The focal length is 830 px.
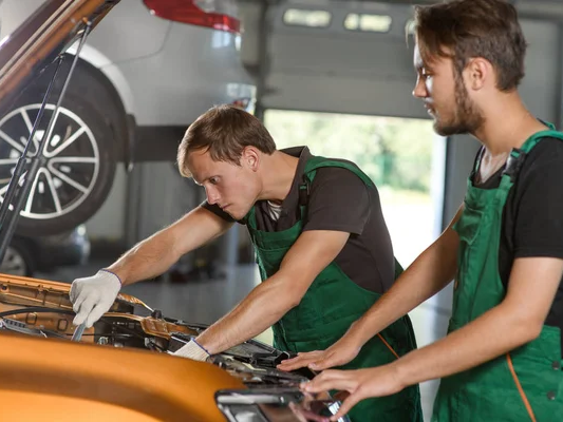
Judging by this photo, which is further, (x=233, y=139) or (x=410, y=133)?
(x=410, y=133)

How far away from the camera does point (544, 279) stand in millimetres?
1127

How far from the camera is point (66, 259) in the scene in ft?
16.8

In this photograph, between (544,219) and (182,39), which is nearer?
(544,219)

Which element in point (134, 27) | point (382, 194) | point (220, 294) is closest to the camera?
point (134, 27)

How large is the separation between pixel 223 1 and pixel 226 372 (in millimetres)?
3657

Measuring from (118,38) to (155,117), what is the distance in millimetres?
456

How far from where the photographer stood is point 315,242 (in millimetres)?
1682

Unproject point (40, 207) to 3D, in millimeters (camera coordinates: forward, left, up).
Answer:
(4455, 1285, 20)

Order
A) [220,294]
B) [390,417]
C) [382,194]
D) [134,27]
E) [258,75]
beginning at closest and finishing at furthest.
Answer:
[390,417] < [134,27] < [220,294] < [258,75] < [382,194]

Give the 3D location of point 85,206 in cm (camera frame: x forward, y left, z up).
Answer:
(453, 107, 3)

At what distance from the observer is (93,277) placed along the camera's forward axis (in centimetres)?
175

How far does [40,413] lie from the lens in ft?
3.33

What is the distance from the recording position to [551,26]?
9320 millimetres

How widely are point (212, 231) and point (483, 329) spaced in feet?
3.37

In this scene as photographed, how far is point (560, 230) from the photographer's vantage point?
113 centimetres

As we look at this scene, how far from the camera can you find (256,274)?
24.1 feet

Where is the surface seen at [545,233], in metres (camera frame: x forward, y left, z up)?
(1.13, -0.36, -0.03)

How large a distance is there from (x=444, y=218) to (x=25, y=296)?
7967 mm

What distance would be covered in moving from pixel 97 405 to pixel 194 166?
2.81 feet

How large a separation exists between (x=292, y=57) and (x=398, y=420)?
25.0 ft

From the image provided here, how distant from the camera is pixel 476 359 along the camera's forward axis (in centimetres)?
114

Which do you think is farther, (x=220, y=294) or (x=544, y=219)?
(x=220, y=294)
